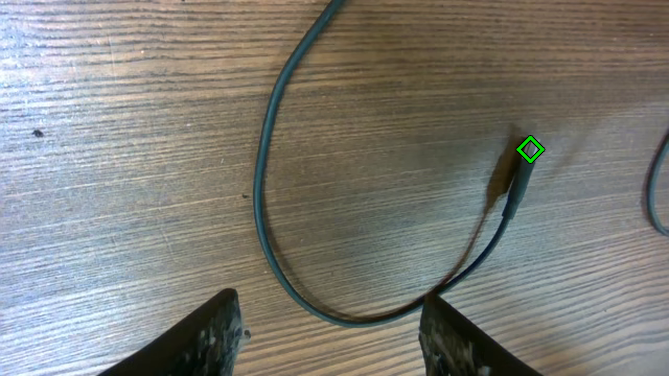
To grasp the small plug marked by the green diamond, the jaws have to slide right.
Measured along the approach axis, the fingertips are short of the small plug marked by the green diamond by 119 mm.
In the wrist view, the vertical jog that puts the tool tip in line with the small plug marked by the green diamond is 5 mm up.
